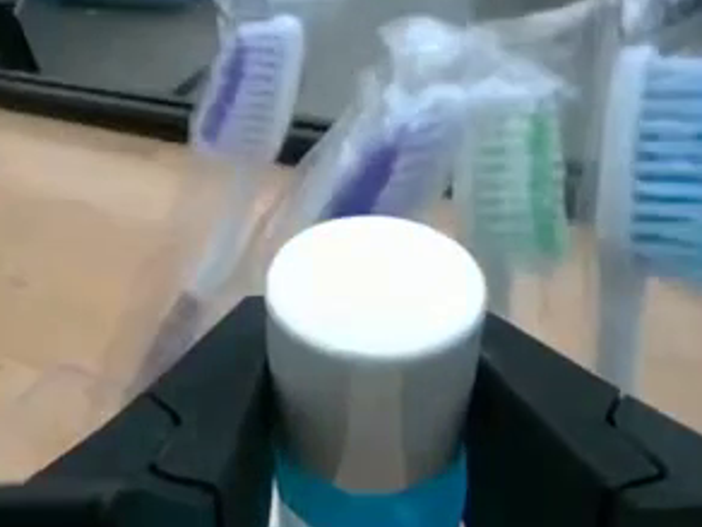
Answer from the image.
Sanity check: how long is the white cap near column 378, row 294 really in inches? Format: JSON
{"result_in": 1.2}
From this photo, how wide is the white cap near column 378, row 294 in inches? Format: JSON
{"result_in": 0.8}
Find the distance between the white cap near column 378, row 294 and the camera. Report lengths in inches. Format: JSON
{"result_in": 3.2}
